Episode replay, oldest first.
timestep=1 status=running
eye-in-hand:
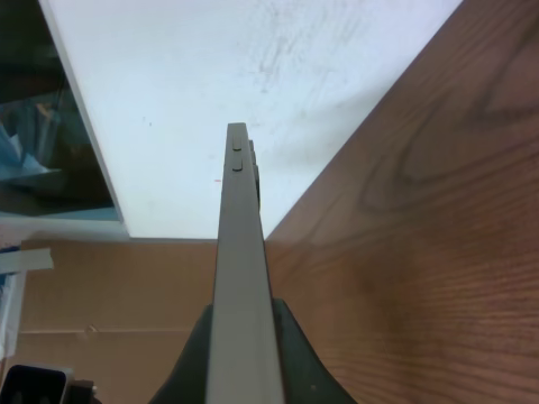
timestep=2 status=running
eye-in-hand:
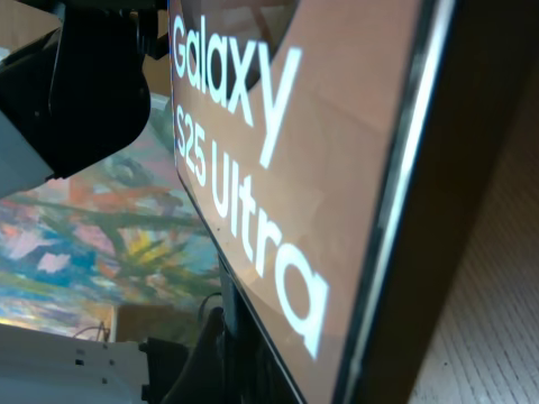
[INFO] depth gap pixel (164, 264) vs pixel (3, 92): 1.14 meters
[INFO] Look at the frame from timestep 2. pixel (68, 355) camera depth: 0.31 meters
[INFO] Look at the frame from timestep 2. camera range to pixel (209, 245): 1.23 meters
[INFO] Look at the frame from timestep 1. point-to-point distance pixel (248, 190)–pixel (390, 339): 0.36 meters
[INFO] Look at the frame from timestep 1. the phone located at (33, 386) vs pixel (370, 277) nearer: the phone located at (33, 386)
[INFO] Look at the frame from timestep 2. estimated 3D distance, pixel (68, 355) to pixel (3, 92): 0.25 meters
